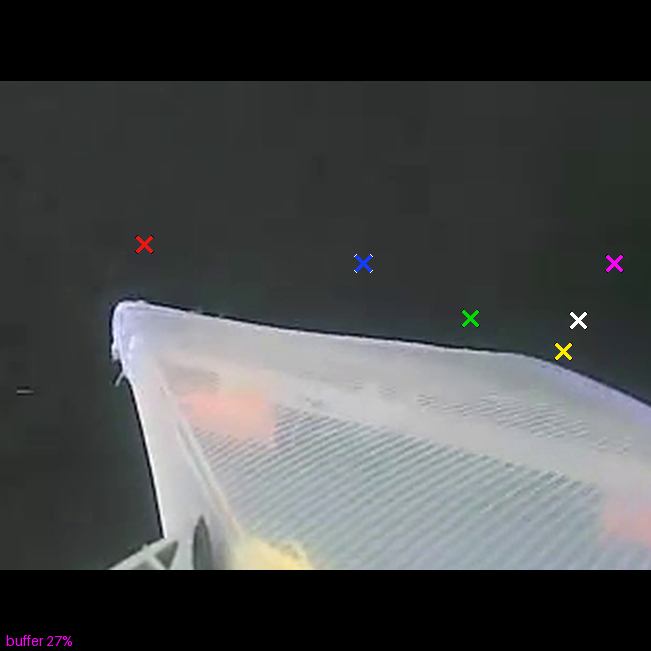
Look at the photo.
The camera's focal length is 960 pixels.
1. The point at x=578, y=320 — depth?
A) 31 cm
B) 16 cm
A)
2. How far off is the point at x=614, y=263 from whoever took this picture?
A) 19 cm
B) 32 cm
B)
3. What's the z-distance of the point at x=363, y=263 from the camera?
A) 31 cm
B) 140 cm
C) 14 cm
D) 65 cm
A)
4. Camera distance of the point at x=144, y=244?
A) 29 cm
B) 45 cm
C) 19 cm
A)
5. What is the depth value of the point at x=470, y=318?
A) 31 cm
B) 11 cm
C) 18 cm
A)
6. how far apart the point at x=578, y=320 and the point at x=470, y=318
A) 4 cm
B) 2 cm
A)
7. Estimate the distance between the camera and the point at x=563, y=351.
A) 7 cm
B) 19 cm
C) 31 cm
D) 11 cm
C)
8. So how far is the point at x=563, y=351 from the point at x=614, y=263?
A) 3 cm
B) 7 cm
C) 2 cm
A)
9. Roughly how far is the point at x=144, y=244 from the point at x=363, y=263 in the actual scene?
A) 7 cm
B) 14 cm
A)
